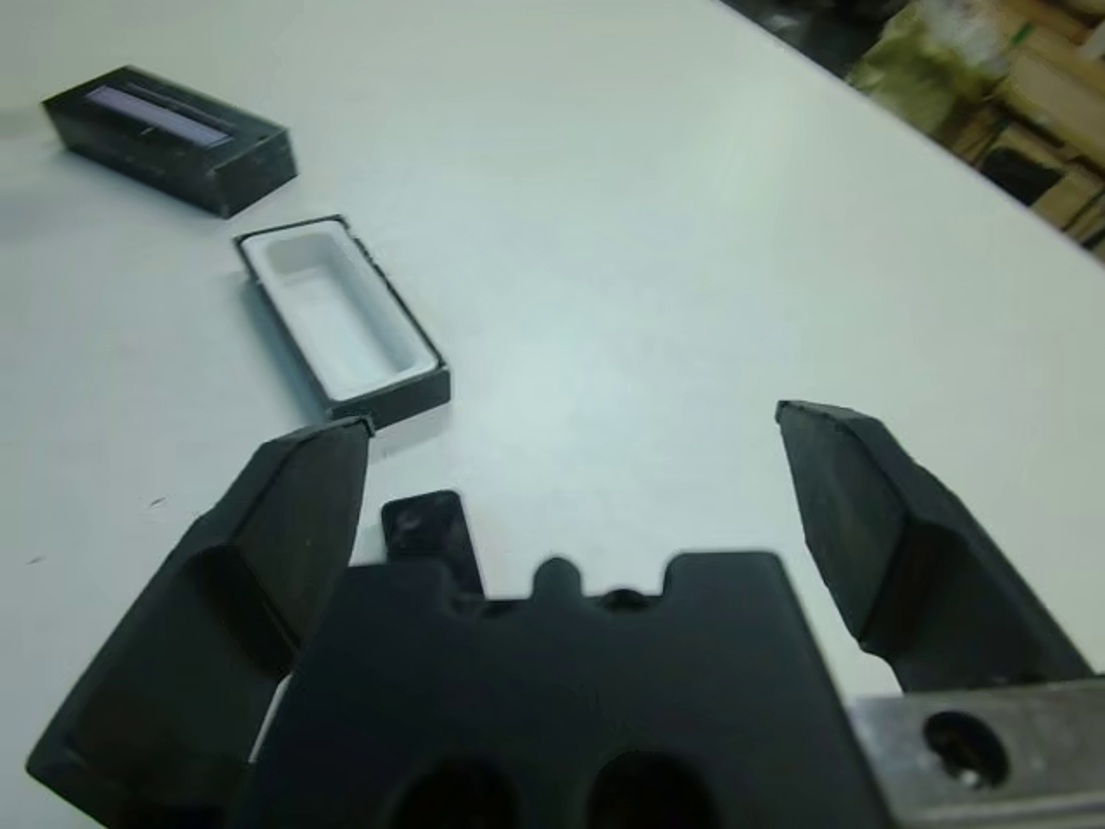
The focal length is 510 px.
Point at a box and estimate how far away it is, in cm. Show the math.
Pixel: (216, 156)
Edges: (60, 93), (283, 184)
Size in the image = √((283 - 60)² + (184 - 93)²) = 241 px
Physical size ≈ 11.9 cm
Distance = focal length · physical size / size in the image = 510 · 11.9 / 241 = 25.2 cm
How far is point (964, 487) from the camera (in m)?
0.251
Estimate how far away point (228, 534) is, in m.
0.072
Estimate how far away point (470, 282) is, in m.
0.268
